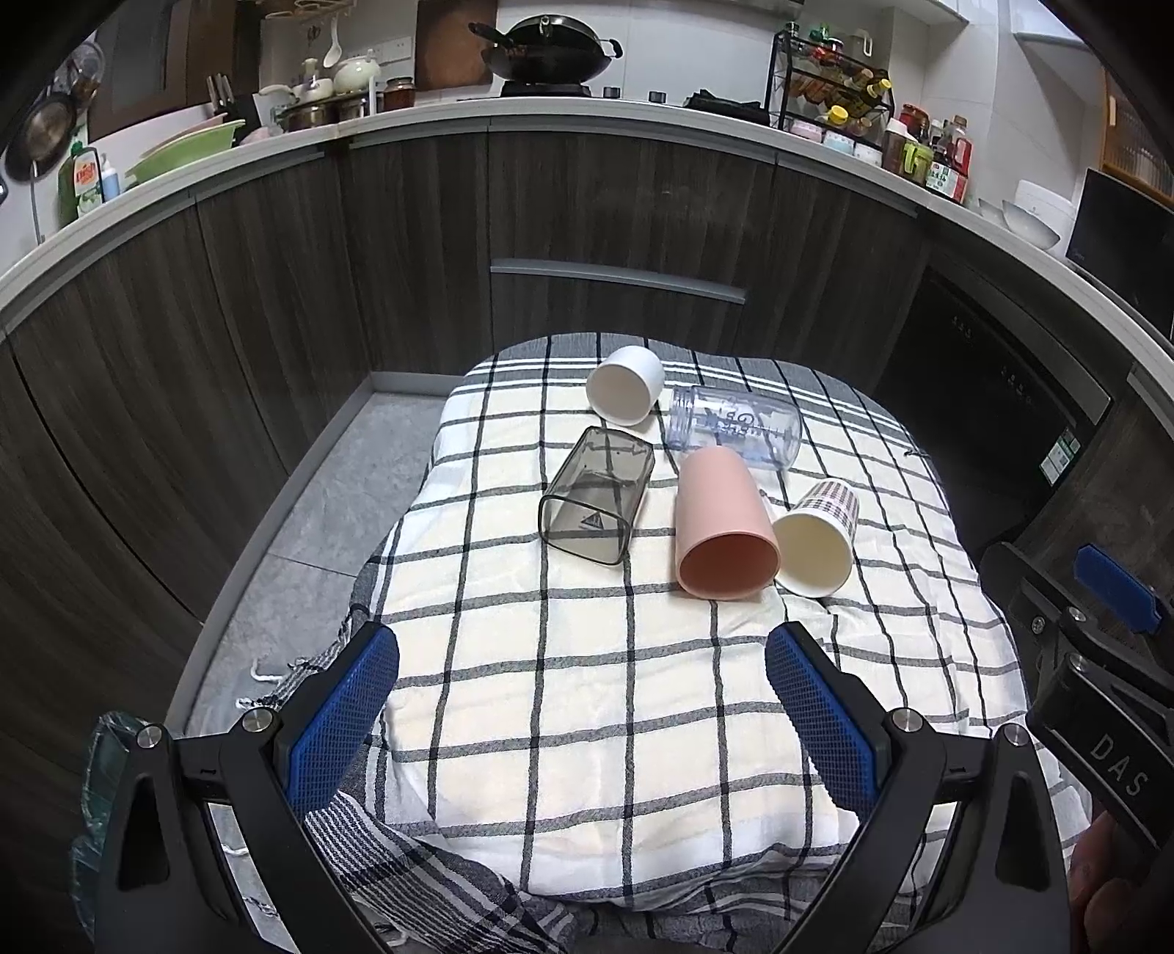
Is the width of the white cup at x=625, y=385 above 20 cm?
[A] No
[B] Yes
A

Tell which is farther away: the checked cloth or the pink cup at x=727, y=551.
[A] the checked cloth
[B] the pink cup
B

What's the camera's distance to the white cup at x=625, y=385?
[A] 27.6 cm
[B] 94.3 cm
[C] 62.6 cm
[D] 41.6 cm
D

